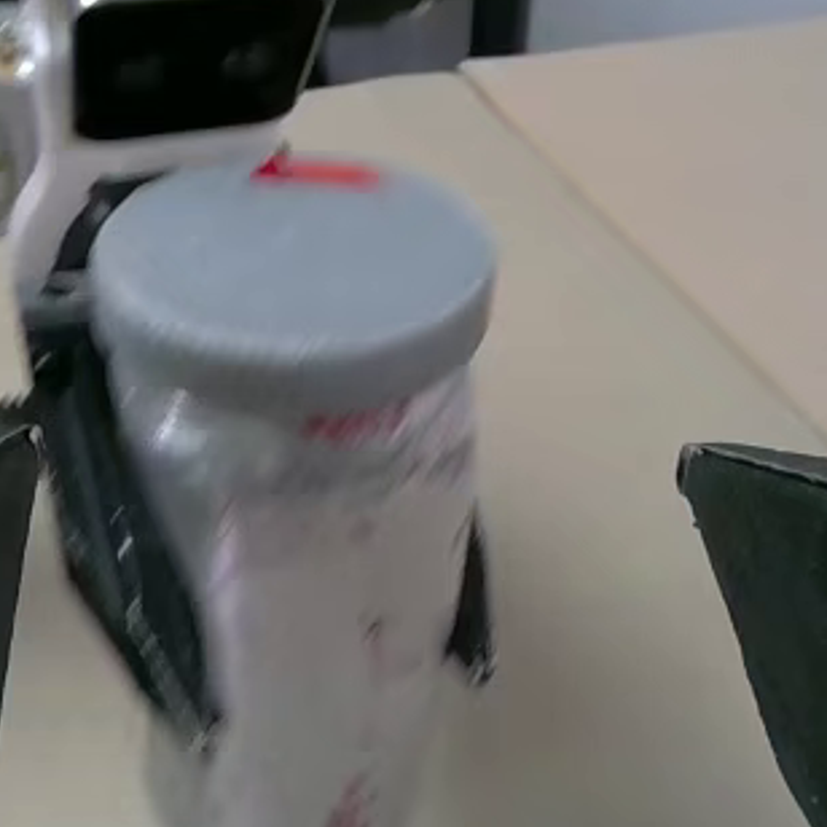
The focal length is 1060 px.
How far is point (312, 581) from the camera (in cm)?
13.2
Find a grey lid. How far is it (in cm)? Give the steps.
Position in the image: (267, 296)
Endpoints: (92, 286), (489, 293)
Apparent size = sqrt((489 - 92)^2 + (293 - 286)^2) = 397 px
Real size: about 4.8 cm
Depth = focal length * real size / apparent size = 1060 * 4.8 / 397 = 12.8 cm
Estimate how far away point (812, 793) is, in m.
0.08
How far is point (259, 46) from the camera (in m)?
0.17
